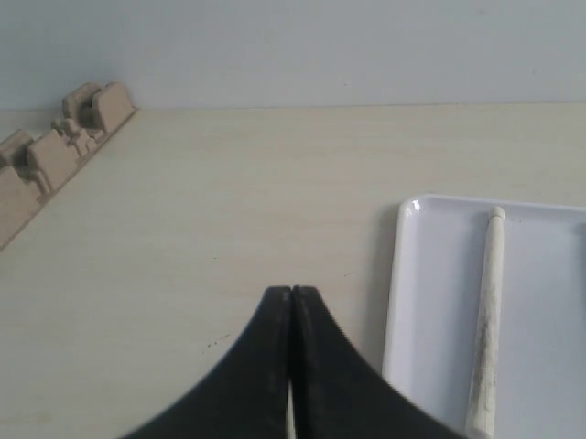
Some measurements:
**Question:** What's the depth to the spot at pixel column 135, row 382? In cm, please. Tell me briefly.
**Answer:** Roughly 31.8 cm from the viewpoint.

**Question:** Tell me the distance between the camera and the spot at pixel column 491, row 261. In cm, please. Tell me briefly.
**Answer:** 38.4 cm.

**Question:** How far off is the spot at pixel column 264, row 287 from whoever took this picture? In cm, please. Tell me briefly.
**Answer:** Estimated at 38.3 cm.

**Question:** Could you estimate how far the spot at pixel column 406, row 186 is from the camera? In cm, please. Tell me briefly.
**Answer:** Roughly 49.2 cm from the viewpoint.

**Question:** Checking: how far is the spot at pixel column 357, row 144 from my camera right now? In cm, please. Tell me briefly.
**Answer:** It's 58.4 cm away.

**Question:** For this image, determine the depth of the spot at pixel column 469, row 249. In cm, please. Tell me briefly.
**Answer:** I'd say 40.0 cm.

**Question:** What's the depth of the spot at pixel column 74, row 293 in this frame? In cm, please. Tell me briefly.
**Answer:** Roughly 39.8 cm from the viewpoint.

